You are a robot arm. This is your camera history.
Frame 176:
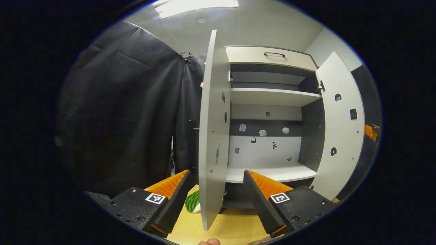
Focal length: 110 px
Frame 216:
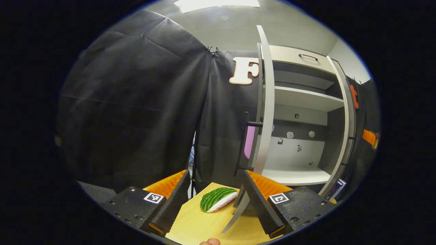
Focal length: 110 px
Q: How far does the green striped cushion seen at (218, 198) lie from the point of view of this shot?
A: ~42.6 cm.
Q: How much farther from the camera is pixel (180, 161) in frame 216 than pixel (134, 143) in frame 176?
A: 18.6 cm.
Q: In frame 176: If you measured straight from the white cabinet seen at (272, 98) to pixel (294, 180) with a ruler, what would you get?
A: ~46.8 cm.
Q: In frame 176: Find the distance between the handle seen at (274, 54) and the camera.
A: ~37.8 cm.
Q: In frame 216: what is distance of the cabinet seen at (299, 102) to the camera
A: ~44.9 cm.
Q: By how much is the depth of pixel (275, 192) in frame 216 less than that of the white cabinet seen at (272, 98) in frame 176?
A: 42.6 cm.
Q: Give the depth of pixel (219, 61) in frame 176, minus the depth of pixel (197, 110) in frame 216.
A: -49.1 cm.
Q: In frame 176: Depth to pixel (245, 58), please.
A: ~41.7 cm.
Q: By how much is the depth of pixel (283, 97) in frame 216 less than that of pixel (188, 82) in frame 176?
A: 39.9 cm.
